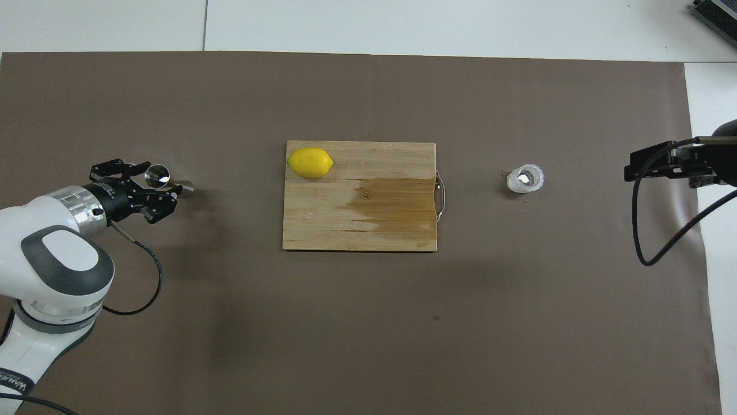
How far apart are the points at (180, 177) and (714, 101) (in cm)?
124.7
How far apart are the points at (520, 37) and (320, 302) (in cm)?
77.9
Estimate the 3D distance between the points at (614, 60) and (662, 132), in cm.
20.2
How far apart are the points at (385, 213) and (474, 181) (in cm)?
21.8
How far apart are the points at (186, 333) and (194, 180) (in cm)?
32.9
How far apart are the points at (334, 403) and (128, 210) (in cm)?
54.7
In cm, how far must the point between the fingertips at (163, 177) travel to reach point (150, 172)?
2.5
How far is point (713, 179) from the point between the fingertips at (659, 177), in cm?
5.6
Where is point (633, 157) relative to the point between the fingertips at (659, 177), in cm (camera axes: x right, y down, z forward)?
-7.0, -2.2, -5.2
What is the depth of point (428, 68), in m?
0.930
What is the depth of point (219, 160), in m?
0.892
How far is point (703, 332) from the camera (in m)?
0.851
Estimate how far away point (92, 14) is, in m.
0.944
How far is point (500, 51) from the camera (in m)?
0.940
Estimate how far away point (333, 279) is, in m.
0.856
